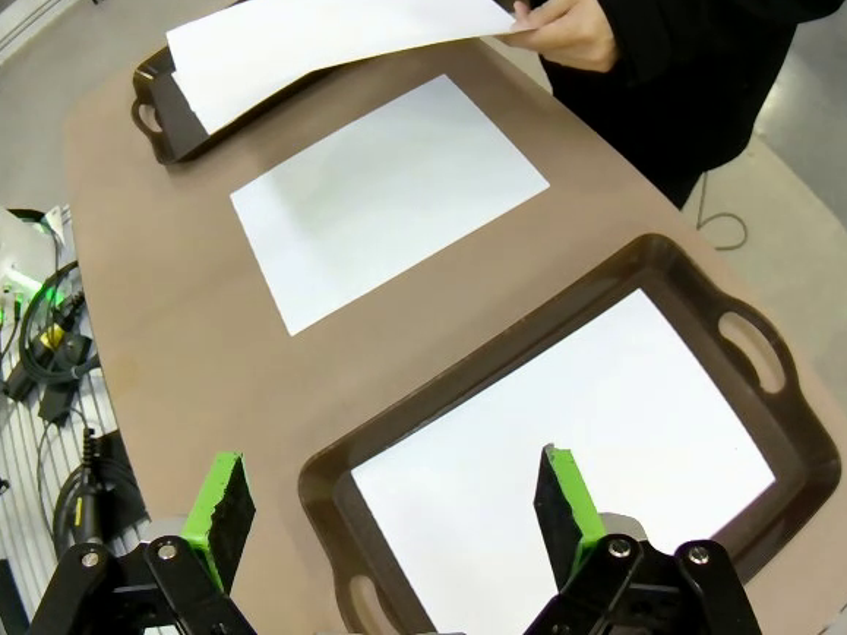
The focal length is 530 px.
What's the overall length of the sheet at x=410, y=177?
Roughly 11.7 inches.
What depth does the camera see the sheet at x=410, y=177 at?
Roughly 21.5 inches.
